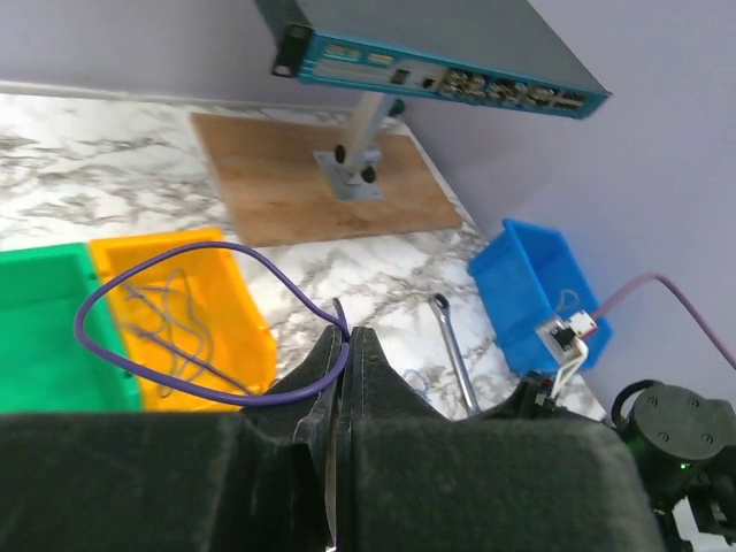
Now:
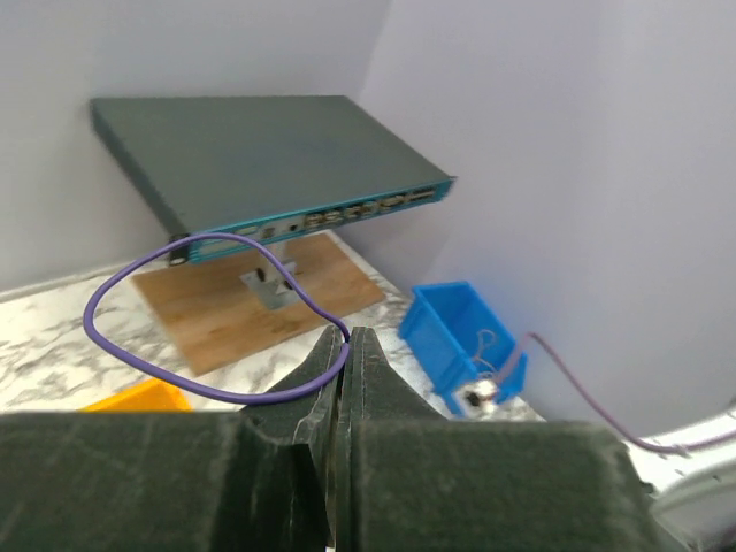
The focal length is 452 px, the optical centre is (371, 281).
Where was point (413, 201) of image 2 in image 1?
[557, 108]
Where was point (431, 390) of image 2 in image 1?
[493, 340]
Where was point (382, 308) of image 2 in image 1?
[455, 236]
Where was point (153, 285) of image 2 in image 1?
[214, 132]
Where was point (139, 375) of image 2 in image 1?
[181, 227]
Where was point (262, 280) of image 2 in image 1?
[340, 160]
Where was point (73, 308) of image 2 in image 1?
[118, 128]
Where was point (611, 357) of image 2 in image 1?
[711, 359]
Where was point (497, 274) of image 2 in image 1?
[602, 231]
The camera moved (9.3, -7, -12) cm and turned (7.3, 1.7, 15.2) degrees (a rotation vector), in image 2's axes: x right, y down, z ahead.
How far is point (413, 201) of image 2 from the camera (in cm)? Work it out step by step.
In image 1: (557, 108)
Lens distortion: small
With the camera's turn undone = (557, 108) rotated by (-7.3, -1.7, -15.2) degrees = (492, 134)
Disparity in x = 492 − 413 = 79 px
Pixels from centre = 492 − 371 = 121 px
Depth = (focal length × move right − pixels from centre × move ahead) / disparity = (452 × 9.3 − 121 × (-12)) / 79 = (4203.6 − (-1452)) / 79 = 5655.6 / 79 = 71.6 cm
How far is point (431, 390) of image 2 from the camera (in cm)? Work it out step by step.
In image 1: (493, 340)
Lens distortion: small
With the camera's turn undone = (493, 340) rotated by (-7.3, -1.7, -15.2) degrees = (500, 365)
Disparity in x = 500 − 431 = 69 px
Pixels from centre = 500 − 371 = 129 px
Depth = (focal length × move right − pixels from centre × move ahead) / disparity = (452 × 9.3 − 129 × (-12)) / 69 = (4203.6 − (-1548)) / 69 = 5751.6 / 69 = 83.4 cm
